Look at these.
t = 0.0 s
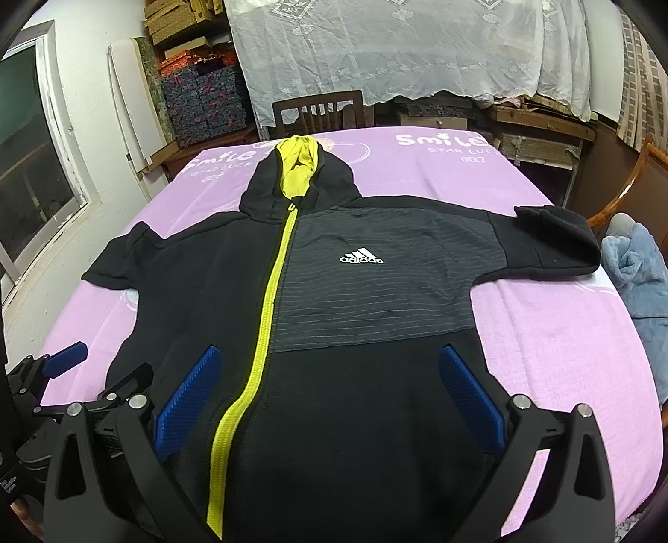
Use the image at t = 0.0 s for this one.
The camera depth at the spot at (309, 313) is 0.226 m.
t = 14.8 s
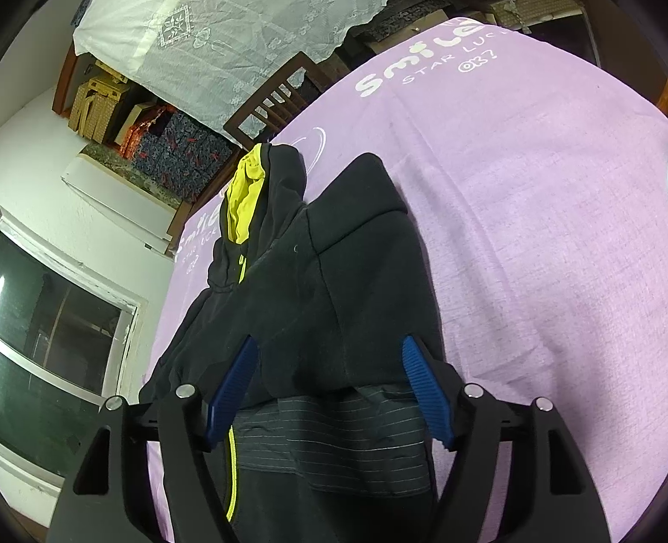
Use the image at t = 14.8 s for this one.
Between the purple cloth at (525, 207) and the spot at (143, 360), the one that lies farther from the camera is the spot at (143, 360).
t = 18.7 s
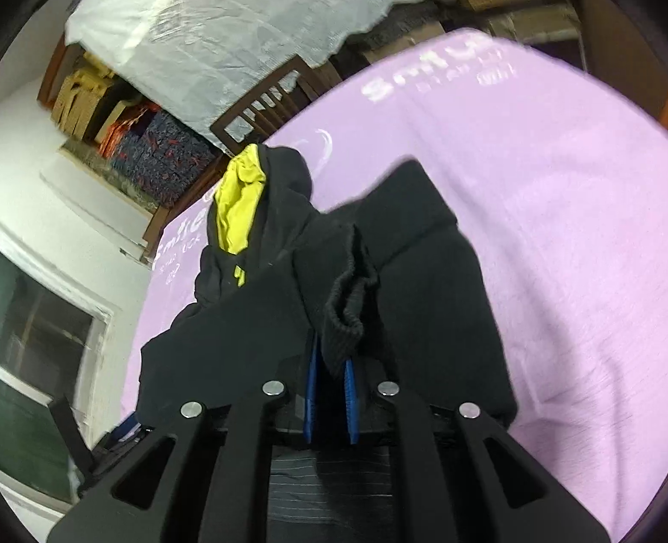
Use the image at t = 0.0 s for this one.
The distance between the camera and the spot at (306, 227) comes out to 0.317 m.
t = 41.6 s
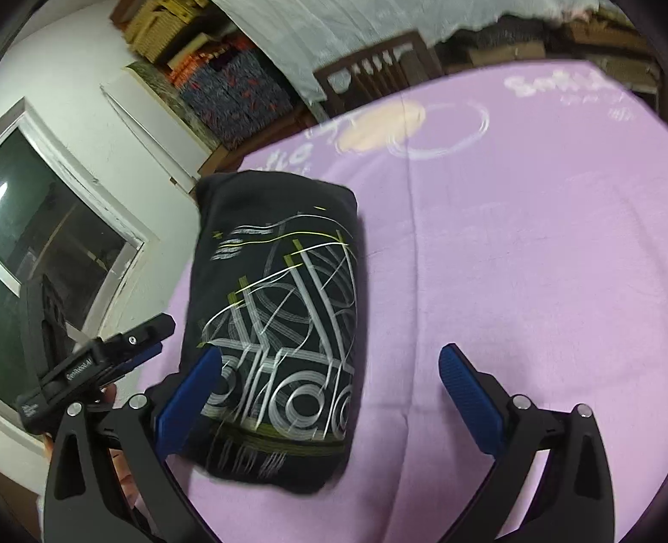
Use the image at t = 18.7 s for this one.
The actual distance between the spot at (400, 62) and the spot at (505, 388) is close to 0.445 m.
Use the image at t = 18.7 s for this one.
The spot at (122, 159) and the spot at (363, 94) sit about 1.382 m from each other.
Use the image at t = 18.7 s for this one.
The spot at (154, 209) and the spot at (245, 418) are 1.582 m apart.
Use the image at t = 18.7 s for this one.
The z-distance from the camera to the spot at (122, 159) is 0.967 m.
